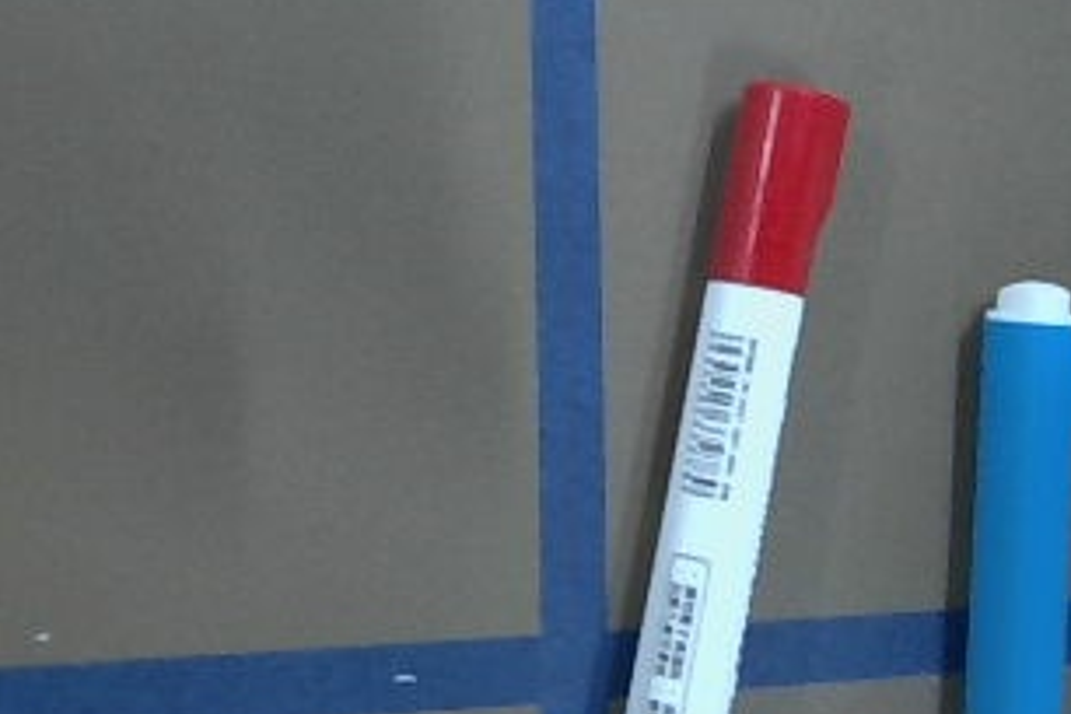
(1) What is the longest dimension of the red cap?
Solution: approx. 0.03 m
